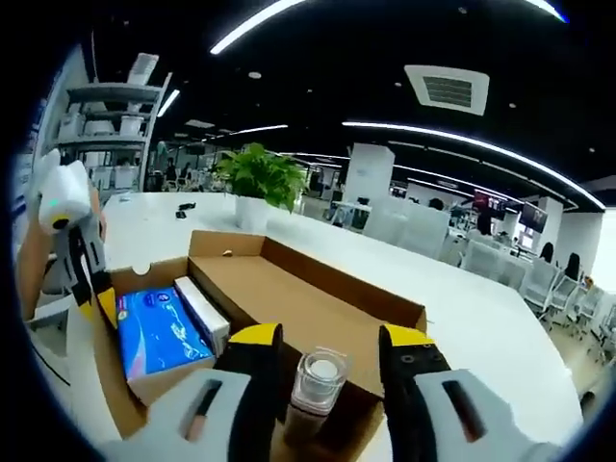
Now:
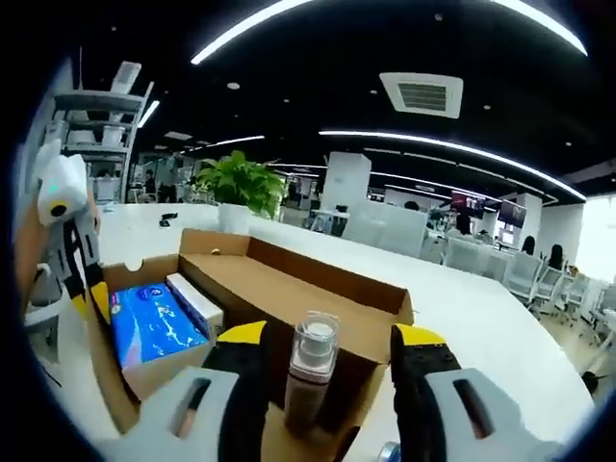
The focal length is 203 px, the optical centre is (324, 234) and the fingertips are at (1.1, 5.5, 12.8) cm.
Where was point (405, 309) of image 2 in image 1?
[421, 323]
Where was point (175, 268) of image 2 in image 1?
[185, 270]
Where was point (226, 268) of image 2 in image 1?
[237, 273]
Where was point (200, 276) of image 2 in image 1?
[208, 284]
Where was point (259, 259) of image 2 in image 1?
[273, 261]
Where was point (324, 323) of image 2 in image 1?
[330, 361]
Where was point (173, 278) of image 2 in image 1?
[182, 283]
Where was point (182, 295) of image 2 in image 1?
[189, 302]
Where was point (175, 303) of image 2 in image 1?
[182, 310]
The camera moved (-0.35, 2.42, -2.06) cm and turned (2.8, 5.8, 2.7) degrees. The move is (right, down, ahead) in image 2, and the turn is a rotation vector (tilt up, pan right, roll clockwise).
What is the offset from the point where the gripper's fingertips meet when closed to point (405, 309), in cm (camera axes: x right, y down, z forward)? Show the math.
Match in image 1: (421, 323)
Lens distortion: too large to triangulate
Depth: about 21.9 cm
Right of the camera: about 9.8 cm
Down from the camera: about 9.0 cm
Offset = (right, down, depth) - fingertips = (9.8, 9.0, 21.9) - (1.1, 5.5, 12.8) = (8.7, 3.5, 9.1) cm
Would the fingertips close on that exact spot? no
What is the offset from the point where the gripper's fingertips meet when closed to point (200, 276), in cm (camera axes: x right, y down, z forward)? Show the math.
Match in image 1: (208, 284)
Lens distortion: large, but it mostly cancels out here
With the camera's turn undone = (208, 284) rotated by (-2.8, -5.8, -2.7) degrees = (180, 305)
Shift in y = 305 - 276 = 29 px
Pixels from centre = 305 - 234 = 71 px
Depth = (focal length * move down - pixels from centre * move ahead) / shift = (203 * 2.42 - 71 * (-2.06)) / 29 = (491.26 - (-146.26)) / 29 = 637.52 / 29 = 22.0 cm
Right of the camera: about -15.8 cm
Down from the camera: about 5.3 cm
Offset = (right, down, depth) - fingertips = (-15.8, 5.3, 22.0) - (1.1, 5.5, 12.8) = (-16.9, -0.2, 9.2) cm
Would the fingertips close on that exact spot? no
